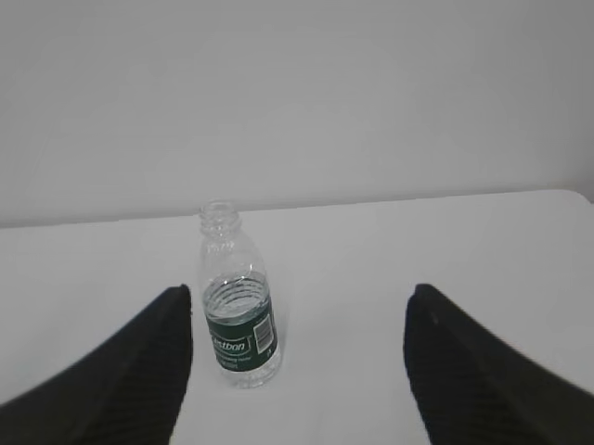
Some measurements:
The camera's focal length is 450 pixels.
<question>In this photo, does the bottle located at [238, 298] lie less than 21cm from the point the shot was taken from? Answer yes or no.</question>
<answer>No.</answer>
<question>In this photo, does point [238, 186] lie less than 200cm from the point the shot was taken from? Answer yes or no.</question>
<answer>Yes.</answer>
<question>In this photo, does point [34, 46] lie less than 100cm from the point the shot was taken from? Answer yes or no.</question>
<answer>Yes.</answer>
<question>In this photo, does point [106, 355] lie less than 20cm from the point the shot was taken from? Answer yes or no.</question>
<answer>Yes.</answer>
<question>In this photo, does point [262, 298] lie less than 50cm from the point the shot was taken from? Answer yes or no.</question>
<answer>Yes.</answer>
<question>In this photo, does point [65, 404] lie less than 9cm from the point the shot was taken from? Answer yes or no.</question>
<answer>Yes.</answer>
